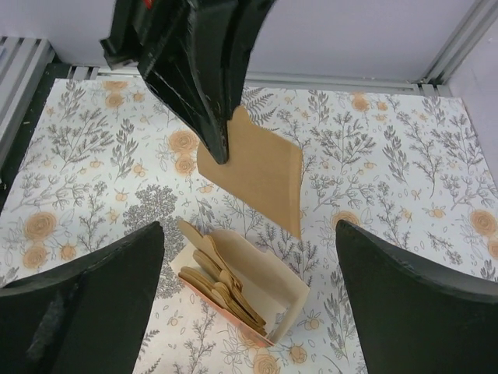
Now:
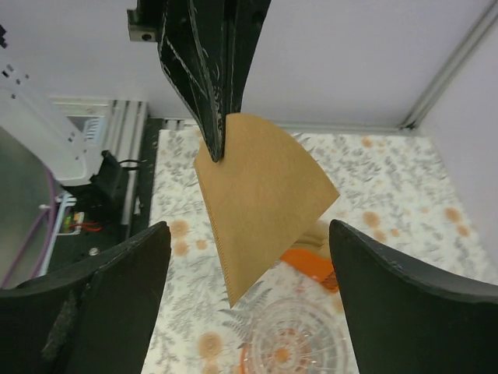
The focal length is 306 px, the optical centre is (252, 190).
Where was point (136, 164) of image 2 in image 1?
[8, 128]
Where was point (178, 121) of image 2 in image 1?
[90, 68]
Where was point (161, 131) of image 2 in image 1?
[57, 80]
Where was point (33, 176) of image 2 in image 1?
out of view
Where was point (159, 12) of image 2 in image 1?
moved
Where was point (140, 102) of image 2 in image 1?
[38, 40]
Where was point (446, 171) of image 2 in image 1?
[481, 151]
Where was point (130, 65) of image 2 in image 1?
out of view
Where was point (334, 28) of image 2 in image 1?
out of view
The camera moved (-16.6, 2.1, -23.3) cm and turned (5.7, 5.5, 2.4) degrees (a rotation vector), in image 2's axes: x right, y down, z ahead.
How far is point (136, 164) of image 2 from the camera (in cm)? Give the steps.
In image 1: (8, 128)
Lens distortion: small
Corrected for the turn = (8, 128) rotated by (-5.7, -5.5, -2.4) degrees = (-42, 167)
Disparity in x = -42 − 136 = -178 px
Pixels from centre = -42 − 252 = -294 px
Depth = (focal length × move right − pixels from centre × move ahead) / disparity = (306 × (-16.6) − (-294) × (-23.3)) / (-178) = (-5079.6 − 6850.2) / (-178) = -11929.8 / (-178) = 67.0 cm
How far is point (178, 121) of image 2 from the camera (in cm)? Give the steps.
In image 1: (90, 68)
Lens distortion: small
Corrected for the turn = (90, 68) rotated by (-5.7, -5.5, -2.4) degrees = (52, 104)
Disparity in x = 52 − 178 = -126 px
Pixels from centre = 52 − 252 = -200 px
Depth = (focal length × move right − pixels from centre × move ahead) / disparity = (306 × (-16.6) − (-200) × (-23.3)) / (-126) = (-5079.6 − 4660) / (-126) = -9739.6 / (-126) = 77.3 cm
